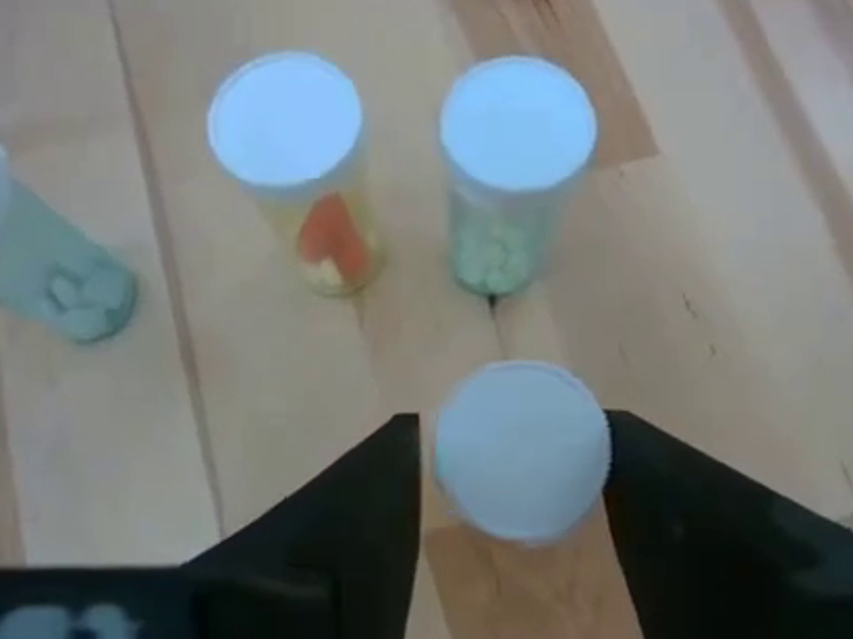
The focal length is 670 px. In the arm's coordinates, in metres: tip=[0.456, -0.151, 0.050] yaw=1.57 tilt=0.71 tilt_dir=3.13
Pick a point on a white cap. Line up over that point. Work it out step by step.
White cap: pixel (524, 424)
Where the gripper would land: (519, 442)
Error right in the image ≈ 0.000 m
Error up in the image ≈ 0.001 m
Image right, in the arm's axes = (cos(yaw), sin(yaw)) = (cos(1.57), sin(1.57)) = (0.001, 1.000)
Image up, in the arm's axes = (-sin(yaw), cos(yaw)) = (-1.000, 0.001)
Move = error right × image right + error up × image up = 0.000 × (0.001, 1.000) + 0.001 × (-1.000, 0.001) = (-0.001, 0.000) m
Goal = tip + move = (0.456, -0.151) + (-0.001, 0.000) = (0.455, -0.151) m
Length of the move = √((-0.001)² + 0.000²) = 0.001 m
Lined up already (within 0.02 m)? 0.001 < 0.02, so yes
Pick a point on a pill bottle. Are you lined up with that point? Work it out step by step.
Pill bottle: pixel (283, 110)
Where the gripper would land: (519, 442)
Error right in the image ≈ -0.040 m
Error up in the image ≈ 0.054 m
Image right, in the arm's axes = (cos(yaw), sin(yaw)) = (cos(1.57), sin(1.57)) = (0.001, 1.000)
Image up, in the arm's axes = (-sin(yaw), cos(yaw)) = (-1.000, 0.001)
Move = error right × image right + error up × image up = -0.040 × (0.001, 1.000) + 0.054 × (-1.000, 0.001) = (-0.054, -0.040) m
Goal = tip + move = (0.456, -0.151) + (-0.054, -0.040) = (0.402, -0.191) m
Length of the move = √((-0.054)² + (-0.040)²) = 0.067 m
Lined up (within 0.02 m)? 0.067 ≥ 0.02, so no
